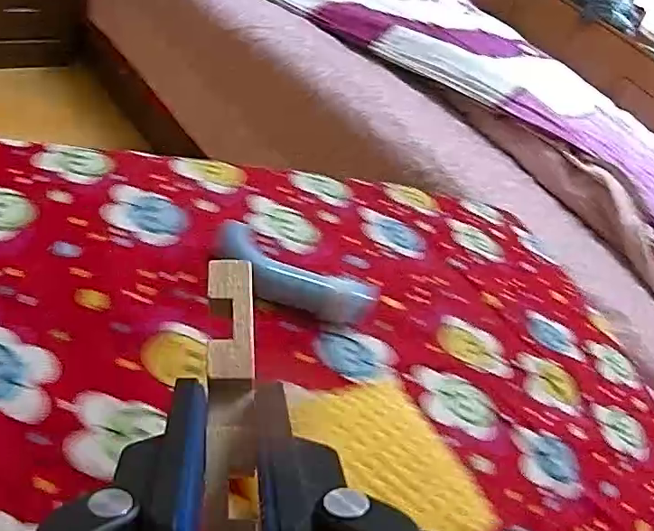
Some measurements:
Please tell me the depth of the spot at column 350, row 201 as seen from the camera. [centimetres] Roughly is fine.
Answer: 34
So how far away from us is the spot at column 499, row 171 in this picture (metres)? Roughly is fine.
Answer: 0.83
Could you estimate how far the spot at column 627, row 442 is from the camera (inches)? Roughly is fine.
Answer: 11
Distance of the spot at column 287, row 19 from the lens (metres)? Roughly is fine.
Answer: 1.06
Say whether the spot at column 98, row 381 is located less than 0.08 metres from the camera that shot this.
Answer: No
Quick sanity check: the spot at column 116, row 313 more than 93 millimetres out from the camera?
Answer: Yes
